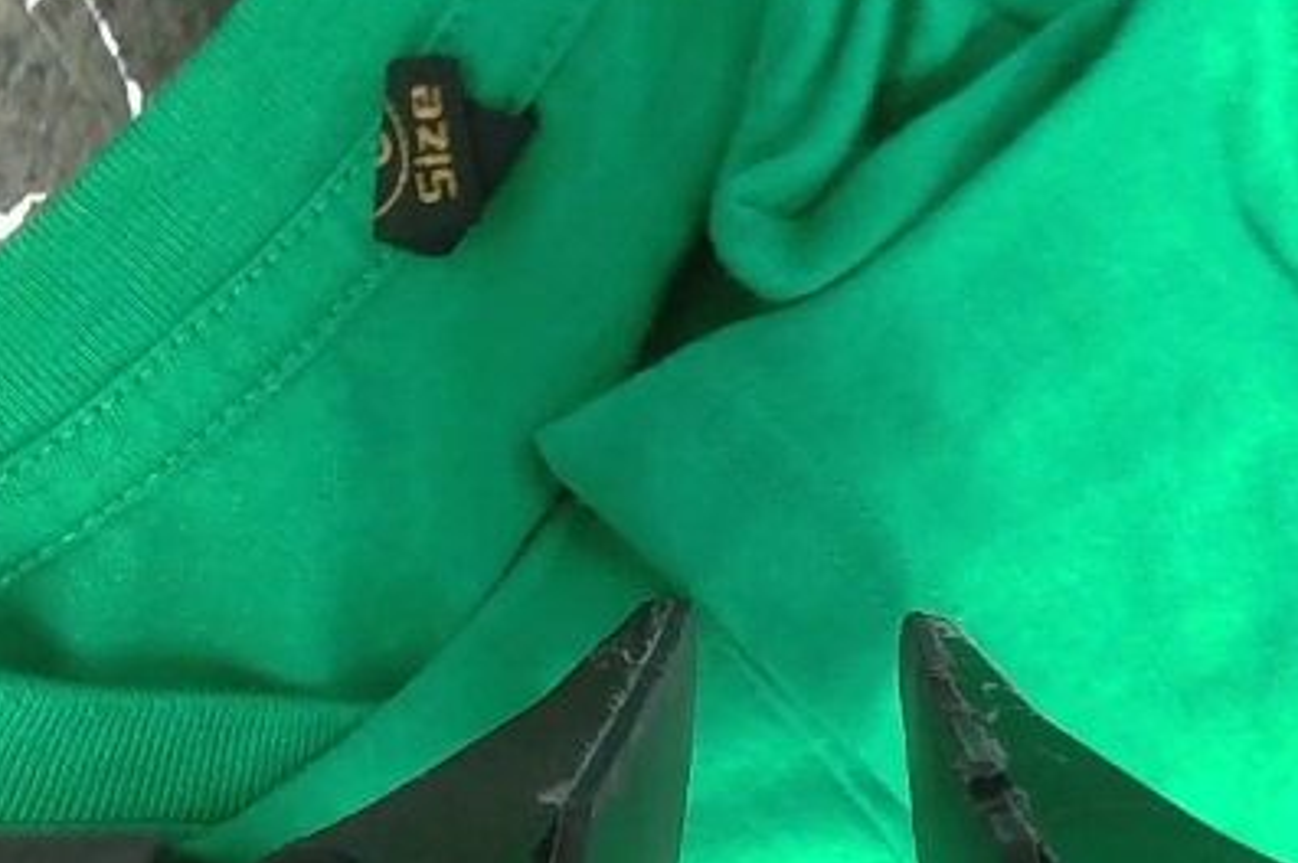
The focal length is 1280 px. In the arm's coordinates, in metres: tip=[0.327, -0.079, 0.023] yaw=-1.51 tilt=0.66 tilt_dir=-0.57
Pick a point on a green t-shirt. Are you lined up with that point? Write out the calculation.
Green t-shirt: pixel (1211, 321)
Going straight down, the gripper lands at: (780, 638)
Offset right in the image ≈ 0.060 m
Offset up in the image ≈ 0.034 m
Image right, in the arm's axes = (cos(yaw), sin(yaw)) = (cos(-1.51), sin(-1.51)) = (0.061, -0.998)
Image up, in the arm's axes = (-sin(yaw), cos(yaw)) = (0.998, 0.061)
Move = offset right · image right + offset up · image up = 0.060 · (0.061, -0.998) + 0.034 · (0.998, 0.061) = (0.038, -0.058) m
Goal = tip + move = (0.327, -0.079) + (0.038, -0.058) = (0.365, -0.137) m
Distance to move = √(0.038² + (-0.058)²) = 0.069 m
Lined up (within 0.02 m)? 0.069 ≥ 0.02, so no
